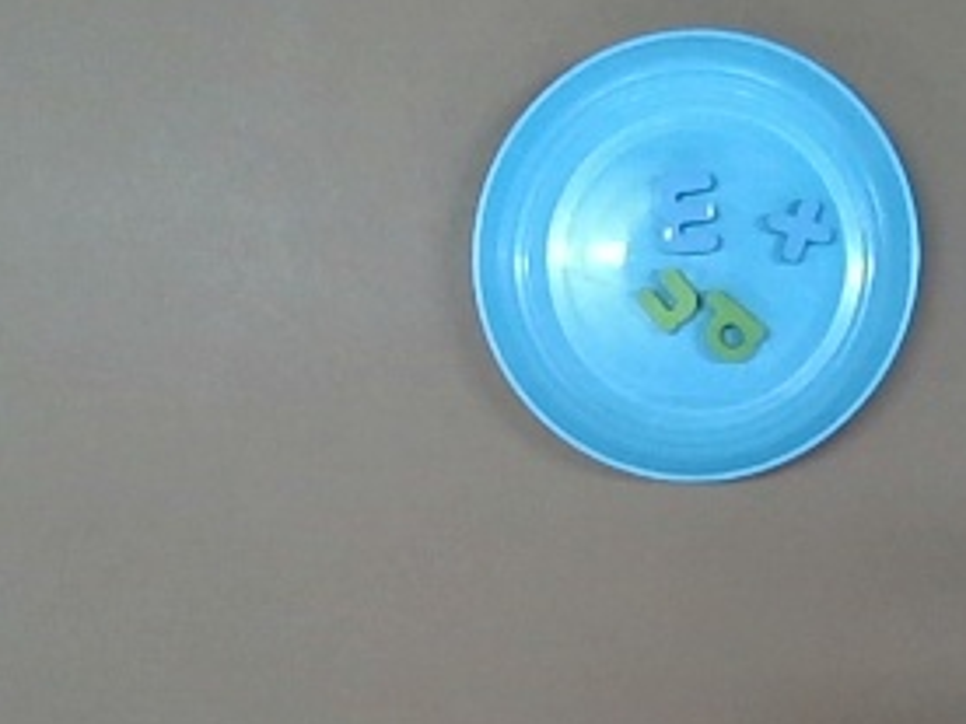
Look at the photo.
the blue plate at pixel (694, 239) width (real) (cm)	20
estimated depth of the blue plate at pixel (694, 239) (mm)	624
